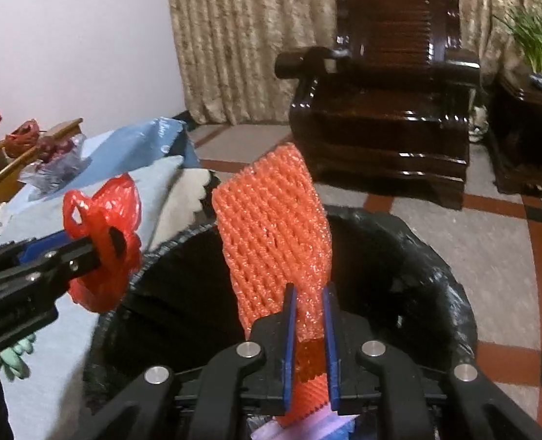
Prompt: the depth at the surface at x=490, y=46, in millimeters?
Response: 1081 mm

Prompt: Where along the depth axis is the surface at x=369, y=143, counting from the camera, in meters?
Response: 1.133 m

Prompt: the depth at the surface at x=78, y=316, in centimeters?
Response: 30.5 cm

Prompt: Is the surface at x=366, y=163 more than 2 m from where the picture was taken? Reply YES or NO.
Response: NO

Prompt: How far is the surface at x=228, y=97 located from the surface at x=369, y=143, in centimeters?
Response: 158.8 cm

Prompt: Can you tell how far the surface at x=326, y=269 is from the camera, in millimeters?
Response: 134 mm

